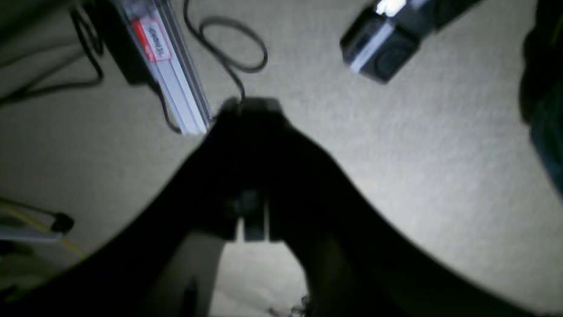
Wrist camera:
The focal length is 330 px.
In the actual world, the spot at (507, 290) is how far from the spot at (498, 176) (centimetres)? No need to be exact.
From the spot at (507, 290) to the spot at (498, 176) it is 54 centimeters.
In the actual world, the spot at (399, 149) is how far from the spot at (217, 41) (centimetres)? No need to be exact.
From the spot at (399, 149) to the spot at (217, 41) it is 48 centimeters.
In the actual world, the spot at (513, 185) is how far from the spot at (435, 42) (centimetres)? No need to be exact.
From the spot at (513, 185) to the spot at (435, 42) it is 46 centimeters.
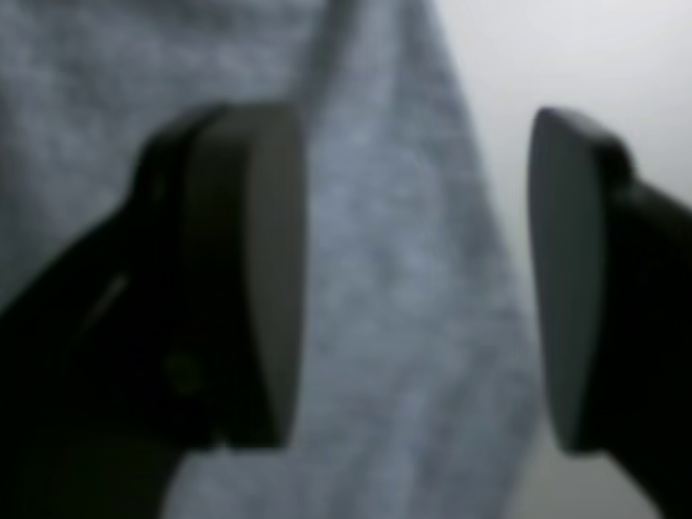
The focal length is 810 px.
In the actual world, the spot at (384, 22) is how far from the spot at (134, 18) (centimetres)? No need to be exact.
From the spot at (384, 22) to the spot at (134, 18) it is 7 centimeters.
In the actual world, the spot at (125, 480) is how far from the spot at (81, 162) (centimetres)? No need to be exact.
From the spot at (125, 480) to the spot at (81, 162) it is 14 centimeters.
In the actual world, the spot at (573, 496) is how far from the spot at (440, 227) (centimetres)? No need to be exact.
From the spot at (573, 496) to the spot at (440, 227) it is 9 centimeters.
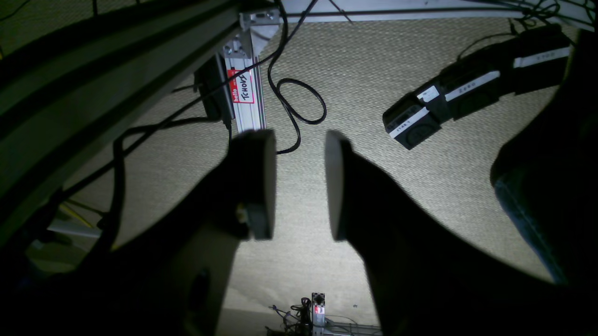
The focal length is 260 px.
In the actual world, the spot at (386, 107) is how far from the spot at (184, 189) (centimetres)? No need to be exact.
From the spot at (386, 107) to the spot at (184, 189) it is 76 centimeters.
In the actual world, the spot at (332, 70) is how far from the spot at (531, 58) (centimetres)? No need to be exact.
From the spot at (332, 70) to the spot at (531, 58) it is 39 centimeters.
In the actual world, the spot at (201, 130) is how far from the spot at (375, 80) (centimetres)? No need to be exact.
From the spot at (201, 130) to the spot at (375, 80) it is 53 centimeters.
